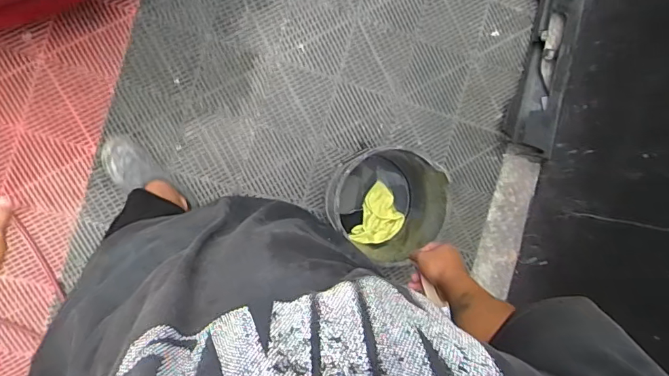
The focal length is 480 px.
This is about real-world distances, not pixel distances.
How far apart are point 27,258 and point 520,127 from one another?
1.53 m

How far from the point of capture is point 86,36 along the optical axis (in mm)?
1310

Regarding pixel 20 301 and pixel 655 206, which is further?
pixel 20 301

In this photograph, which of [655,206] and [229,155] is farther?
[229,155]

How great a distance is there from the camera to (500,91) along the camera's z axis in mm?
1583

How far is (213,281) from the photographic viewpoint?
38.3cm

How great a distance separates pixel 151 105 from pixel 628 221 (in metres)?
1.33

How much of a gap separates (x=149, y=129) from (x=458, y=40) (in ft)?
3.26

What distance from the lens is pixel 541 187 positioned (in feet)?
5.26

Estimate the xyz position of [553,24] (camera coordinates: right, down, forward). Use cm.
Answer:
(72.5, -54.1, 158.7)

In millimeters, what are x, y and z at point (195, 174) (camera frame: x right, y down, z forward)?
(-405, -38, 1393)

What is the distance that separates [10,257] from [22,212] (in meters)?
0.13

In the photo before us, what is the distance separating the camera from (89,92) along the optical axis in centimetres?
133.2

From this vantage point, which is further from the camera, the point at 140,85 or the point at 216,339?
the point at 140,85

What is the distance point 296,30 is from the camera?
1.44m

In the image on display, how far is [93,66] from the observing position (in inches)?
52.12

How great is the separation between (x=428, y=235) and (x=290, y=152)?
1.566 feet

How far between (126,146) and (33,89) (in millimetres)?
324

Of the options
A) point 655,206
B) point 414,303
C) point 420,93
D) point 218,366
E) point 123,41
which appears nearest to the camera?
point 218,366

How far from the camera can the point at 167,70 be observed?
1367 mm

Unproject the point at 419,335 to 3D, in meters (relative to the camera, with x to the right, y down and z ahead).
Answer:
(0.056, 0.097, 0.314)

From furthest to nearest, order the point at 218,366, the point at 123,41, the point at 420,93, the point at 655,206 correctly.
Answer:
the point at 420,93 → the point at 123,41 → the point at 655,206 → the point at 218,366

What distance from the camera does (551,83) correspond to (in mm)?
1580
